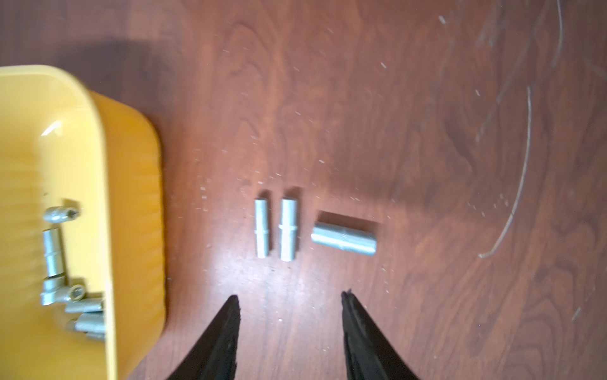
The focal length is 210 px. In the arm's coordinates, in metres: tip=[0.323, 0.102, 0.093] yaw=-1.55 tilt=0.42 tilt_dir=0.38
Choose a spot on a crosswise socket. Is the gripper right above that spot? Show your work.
Crosswise socket: at (343, 238)
Spot straight below the gripper: (312, 244)
Error right in the image ≈ 0.024 m
Error up in the image ≈ 0.009 m
Image right, in the arm's axes = (cos(yaw), sin(yaw)) = (cos(-1.55), sin(-1.55)) = (0.021, -1.000)
Image up, in the arm's axes = (-sin(yaw), cos(yaw)) = (1.000, 0.021)
Move = error right × image right + error up × image up = 0.024 × (0.021, -1.000) + 0.009 × (1.000, 0.021) = (0.010, -0.024) m
Goal = tip + move = (0.323, 0.102) + (0.010, -0.024) = (0.333, 0.078) m
Length of the move = √(0.010² + (-0.024)²) = 0.026 m
Lined up (within 0.02 m)? 0.026 ≥ 0.02, so no
